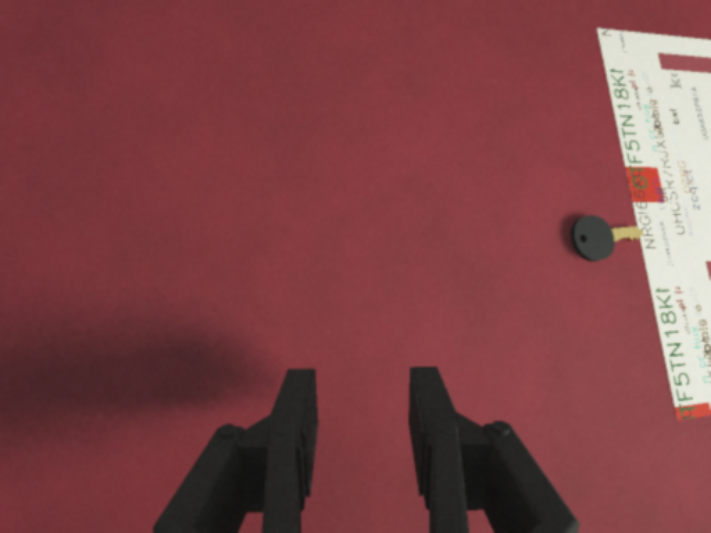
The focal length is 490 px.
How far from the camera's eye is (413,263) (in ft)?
0.703

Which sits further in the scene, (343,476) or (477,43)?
(477,43)

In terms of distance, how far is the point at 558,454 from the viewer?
21.3cm

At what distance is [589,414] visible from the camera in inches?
8.68

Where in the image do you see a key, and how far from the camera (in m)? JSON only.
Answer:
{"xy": [599, 238], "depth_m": 0.238}

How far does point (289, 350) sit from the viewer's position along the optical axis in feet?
0.635

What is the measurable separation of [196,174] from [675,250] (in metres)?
0.239

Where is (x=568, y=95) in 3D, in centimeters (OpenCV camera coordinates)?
(11.2, -9.0, 25.6)

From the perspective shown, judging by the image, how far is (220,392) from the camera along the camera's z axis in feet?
0.604

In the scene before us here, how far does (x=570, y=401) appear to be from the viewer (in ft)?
0.720

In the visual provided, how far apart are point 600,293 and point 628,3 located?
0.175 metres

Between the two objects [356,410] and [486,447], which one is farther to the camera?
[356,410]

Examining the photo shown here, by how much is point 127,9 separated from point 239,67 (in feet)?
0.168

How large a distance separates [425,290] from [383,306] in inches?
0.81

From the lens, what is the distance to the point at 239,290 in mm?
193

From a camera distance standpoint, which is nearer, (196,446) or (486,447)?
(486,447)

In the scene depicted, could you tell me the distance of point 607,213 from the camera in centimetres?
24.6

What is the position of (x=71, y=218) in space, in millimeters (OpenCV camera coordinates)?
(-107, -18, 184)
